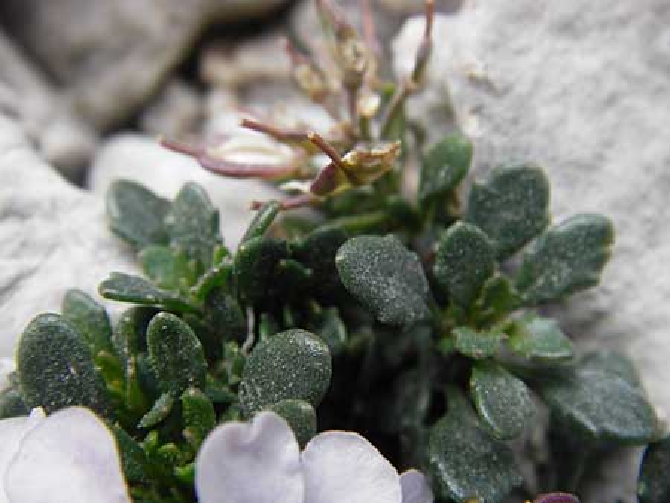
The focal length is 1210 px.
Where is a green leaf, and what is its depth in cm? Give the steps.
Position in the image: (600, 405)
Edges: (541, 381), (655, 429)
Apparent span = sqrt((655 - 541)^2 + (429 - 381)^2) = 124 px
Actual span: about 1.4 cm
Depth = focal length * actual span / apparent span = 1210 * 1.4 / 124 = 13.7 cm
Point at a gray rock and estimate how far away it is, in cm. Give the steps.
Position in the image: (174, 177)
Edges: (99, 152), (276, 198)
Apparent span = sqrt((276 - 99)^2 + (198 - 152)^2) = 183 px
Actual span: about 2.5 cm
Depth = focal length * actual span / apparent span = 1210 * 2.5 / 183 = 16.5 cm
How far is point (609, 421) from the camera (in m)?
0.134
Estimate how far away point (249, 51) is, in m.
0.191
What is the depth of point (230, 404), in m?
0.132
